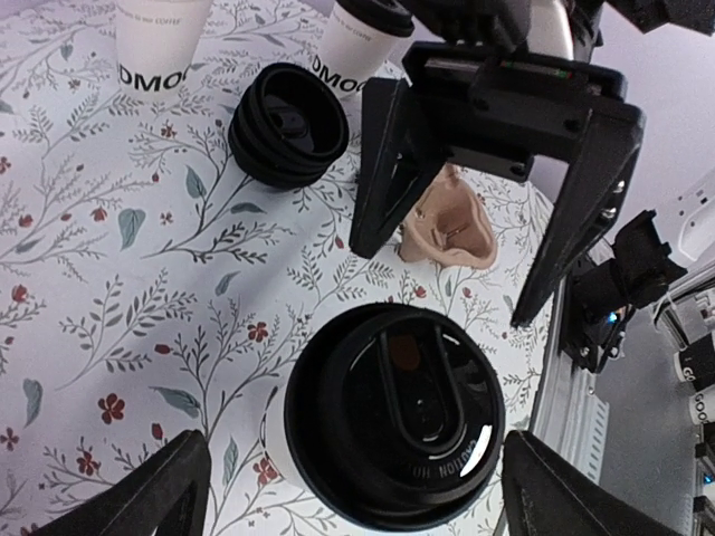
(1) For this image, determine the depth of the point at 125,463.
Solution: about 16.2 centimeters
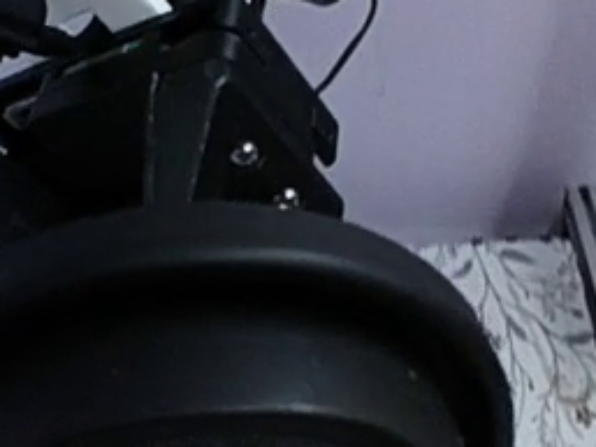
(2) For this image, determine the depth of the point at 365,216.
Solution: about 70.8 centimeters
